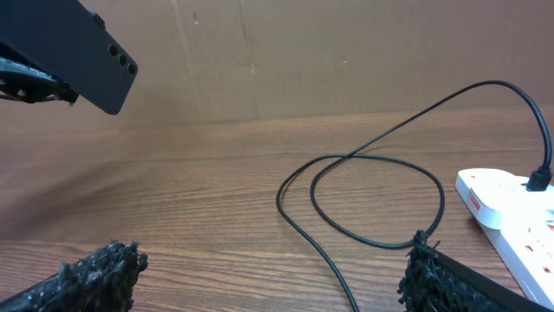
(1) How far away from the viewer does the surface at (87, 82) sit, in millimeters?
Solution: I'd say 290 millimeters.
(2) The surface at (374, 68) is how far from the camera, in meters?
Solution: Maybe 0.559 meters.
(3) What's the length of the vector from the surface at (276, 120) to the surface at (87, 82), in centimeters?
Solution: I'd say 40.1 centimeters.
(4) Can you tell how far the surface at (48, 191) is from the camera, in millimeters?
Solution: About 504 millimeters.
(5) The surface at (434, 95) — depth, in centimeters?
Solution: That's 56.6 centimeters.
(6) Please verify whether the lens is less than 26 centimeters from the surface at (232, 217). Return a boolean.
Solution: False
